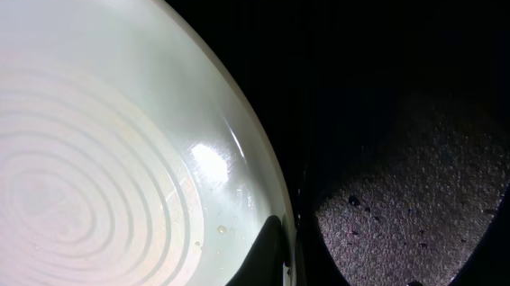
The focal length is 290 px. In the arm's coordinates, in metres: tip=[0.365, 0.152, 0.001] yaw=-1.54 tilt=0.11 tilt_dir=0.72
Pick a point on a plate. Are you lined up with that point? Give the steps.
Plate: at (109, 171)
Going straight down, the gripper lands at: (286, 229)
Error right in the picture: about -0.060 m
Error up in the picture: about 0.019 m
Picture right, in the arm's axes = (cos(yaw), sin(yaw)) = (cos(-1.54), sin(-1.54)) = (0.031, -1.000)
Picture up, in the arm's axes = (-sin(yaw), cos(yaw)) = (1.000, 0.031)
Move = error right * picture right + error up * picture up = -0.060 * (0.031, -1.000) + 0.019 * (1.000, 0.031) = (0.017, 0.061) m
New position = tip + move = (0.365, 0.152) + (0.017, 0.061) = (0.382, 0.213) m
Distance to move = sqrt(0.017^2 + 0.061^2) = 0.063 m
Lined up (within 0.02 m)? 0.063 >= 0.02, so no
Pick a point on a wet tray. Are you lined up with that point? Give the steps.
Wet tray: at (423, 197)
Going straight down, the gripper lands at: (286, 229)
Error right in the picture: about 0.044 m
Error up in the picture: about 0.016 m
Picture right, in the arm's axes = (cos(yaw), sin(yaw)) = (cos(-1.54), sin(-1.54)) = (0.031, -1.000)
Picture up, in the arm's axes = (-sin(yaw), cos(yaw)) = (1.000, 0.031)
Move = error right * picture right + error up * picture up = 0.044 * (0.031, -1.000) + 0.016 * (1.000, 0.031) = (0.017, -0.044) m
New position = tip + move = (0.365, 0.152) + (0.017, -0.044) = (0.382, 0.108) m
Distance to move = sqrt(0.017^2 + (-0.044)^2) = 0.047 m
Lined up (within 0.02 m)? 0.047 >= 0.02, so no
